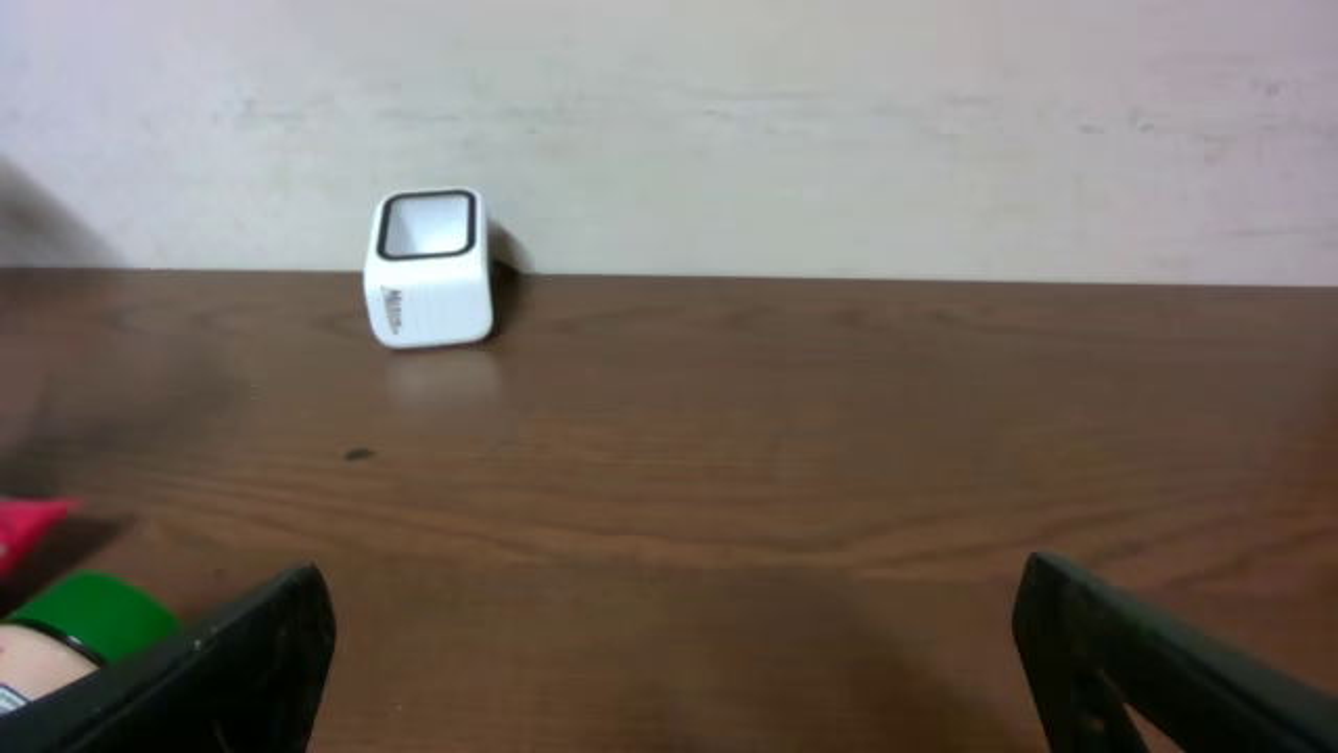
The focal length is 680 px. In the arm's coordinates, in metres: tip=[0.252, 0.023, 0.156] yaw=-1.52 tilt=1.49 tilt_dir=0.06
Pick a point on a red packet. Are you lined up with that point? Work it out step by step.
Red packet: pixel (30, 515)
Where the gripper would land if lowered straight down: below the image
Offset right in the image ≈ -0.304 m
Offset up in the image ≈ 0.175 m
Image right, in the arm's axes = (cos(yaw), sin(yaw)) = (cos(-1.52), sin(-1.52)) = (0.051, -0.999)
Image up, in the arm's axes = (-sin(yaw), cos(yaw)) = (0.999, 0.051)
Move = offset right × image right + offset up × image up = -0.304 × (0.051, -0.999) + 0.175 × (0.999, 0.051) = (0.159, 0.313) m
New position = tip + move = (0.252, 0.023) + (0.159, 0.313) = (0.411, 0.336) m
Length of the move = √(0.159² + 0.313²) = 0.351 m
Lined up (within 0.02 m)? 0.351 ≥ 0.02, so no
